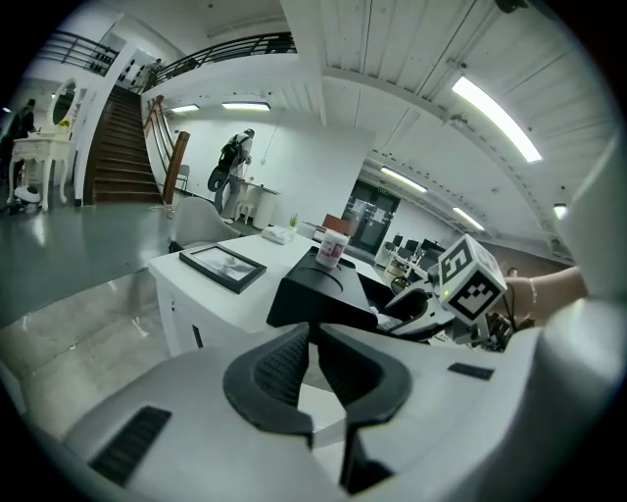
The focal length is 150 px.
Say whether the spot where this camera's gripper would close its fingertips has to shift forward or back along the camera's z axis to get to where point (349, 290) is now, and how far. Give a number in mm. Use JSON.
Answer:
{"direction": "forward", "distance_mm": 139}

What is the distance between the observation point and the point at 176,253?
25.0 centimetres

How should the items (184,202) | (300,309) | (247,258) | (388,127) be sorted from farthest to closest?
1. (388,127)
2. (184,202)
3. (247,258)
4. (300,309)

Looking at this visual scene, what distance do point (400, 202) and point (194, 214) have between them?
15.797ft

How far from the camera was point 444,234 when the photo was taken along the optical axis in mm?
3913

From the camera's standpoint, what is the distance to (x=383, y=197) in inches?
161.57

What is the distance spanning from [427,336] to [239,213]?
3225mm

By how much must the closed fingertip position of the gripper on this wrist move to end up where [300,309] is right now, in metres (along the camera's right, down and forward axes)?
(-0.025, 0.024, 0.079)

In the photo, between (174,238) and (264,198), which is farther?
(264,198)

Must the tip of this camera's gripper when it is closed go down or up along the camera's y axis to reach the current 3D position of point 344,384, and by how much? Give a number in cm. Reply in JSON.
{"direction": "down", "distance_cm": 2.9}

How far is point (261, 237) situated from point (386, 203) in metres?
4.54

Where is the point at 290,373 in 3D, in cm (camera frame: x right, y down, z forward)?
(-1.4, 7.7, 7.7)

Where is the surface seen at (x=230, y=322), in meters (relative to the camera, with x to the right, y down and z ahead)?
(-0.114, 0.098, 0.178)

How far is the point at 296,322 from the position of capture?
0.19 metres

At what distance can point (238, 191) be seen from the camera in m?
2.40

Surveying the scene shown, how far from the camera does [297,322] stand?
0.19 m

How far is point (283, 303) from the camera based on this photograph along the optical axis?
19.0 cm

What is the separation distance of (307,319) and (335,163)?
3190 millimetres

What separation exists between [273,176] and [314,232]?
157.1 cm

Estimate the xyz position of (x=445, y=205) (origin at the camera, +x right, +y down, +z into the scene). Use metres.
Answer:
(4.022, -1.400, 3.501)

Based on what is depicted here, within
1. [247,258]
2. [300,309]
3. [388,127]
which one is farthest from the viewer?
[388,127]

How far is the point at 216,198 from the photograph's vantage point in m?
2.22

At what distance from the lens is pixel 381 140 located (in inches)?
100.67

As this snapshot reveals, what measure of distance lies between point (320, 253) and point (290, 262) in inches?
6.00

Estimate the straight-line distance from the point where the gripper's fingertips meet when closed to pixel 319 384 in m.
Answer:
0.16

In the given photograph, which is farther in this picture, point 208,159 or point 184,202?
point 208,159

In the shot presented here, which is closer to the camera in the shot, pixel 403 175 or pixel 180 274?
pixel 180 274
